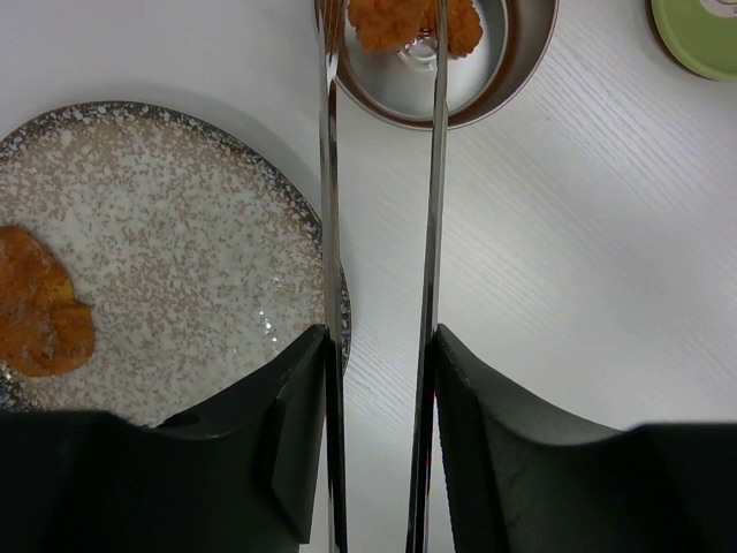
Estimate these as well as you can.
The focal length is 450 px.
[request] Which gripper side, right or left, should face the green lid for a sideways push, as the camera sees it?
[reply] right
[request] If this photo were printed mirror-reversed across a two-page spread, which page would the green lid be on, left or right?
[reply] left
